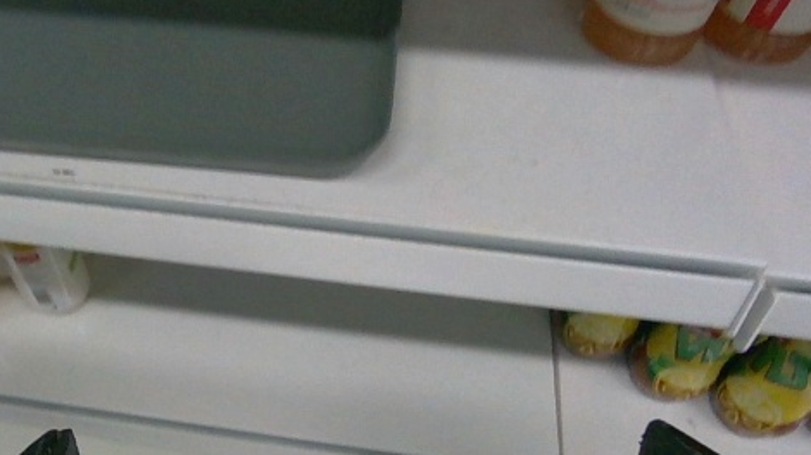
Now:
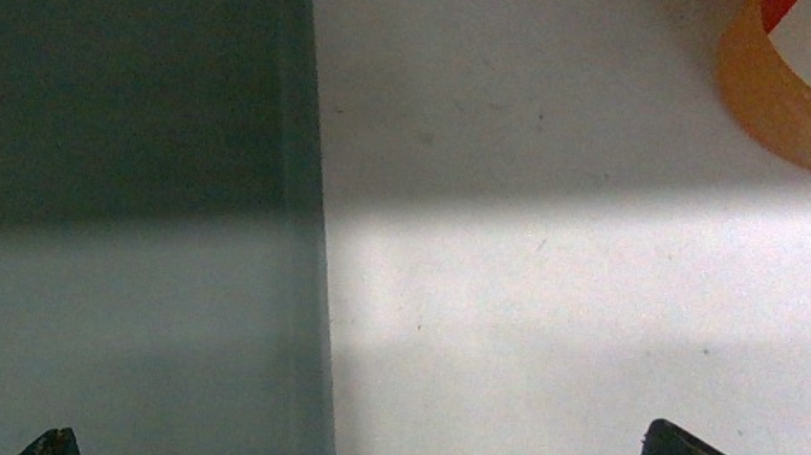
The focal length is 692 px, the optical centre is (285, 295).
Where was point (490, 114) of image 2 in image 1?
[478, 25]
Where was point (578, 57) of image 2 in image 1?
[522, 11]
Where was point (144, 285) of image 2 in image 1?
[315, 55]
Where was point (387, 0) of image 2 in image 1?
out of view
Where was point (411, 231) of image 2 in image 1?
[435, 56]
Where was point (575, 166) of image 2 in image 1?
[512, 46]
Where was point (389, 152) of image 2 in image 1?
[430, 31]
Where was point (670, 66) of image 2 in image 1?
[562, 19]
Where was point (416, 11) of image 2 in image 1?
out of view
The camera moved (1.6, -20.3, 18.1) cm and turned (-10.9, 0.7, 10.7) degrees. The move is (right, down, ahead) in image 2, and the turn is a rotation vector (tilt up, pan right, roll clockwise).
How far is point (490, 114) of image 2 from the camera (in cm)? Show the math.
Match in image 1: (478, 25)
Lens distortion: small
Corrected for the turn = (478, 25) rotated by (10.9, -0.7, -10.7) degrees = (417, -174)
Disparity in y = -174 - 114 = -288 px
Pixels from centre = -174 - 295 = -469 px
Depth = (focal length * move down - pixels from centre * move ahead) / disparity = (692 * (-20.3) - (-469) * 18.1) / (-288) = (-14047.6 - (-8488.9)) / (-288) = -5558.7 / (-288) = 19.3 cm
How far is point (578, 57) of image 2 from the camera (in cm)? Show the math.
Match in image 1: (522, 11)
Lens distortion: small
Corrected for the turn = (522, 11) rotated by (10.9, -0.7, -10.7) degrees = (463, -201)
Disparity in y = -201 - 57 = -258 px
Pixels from centre = -201 - 295 = -496 px
Depth = (focal length * move down - pixels from centre * move ahead) / disparity = (692 * (-20.3) - (-496) * 18.1) / (-258) = (-14047.6 - (-8977.6)) / (-258) = -5070 / (-258) = 19.7 cm
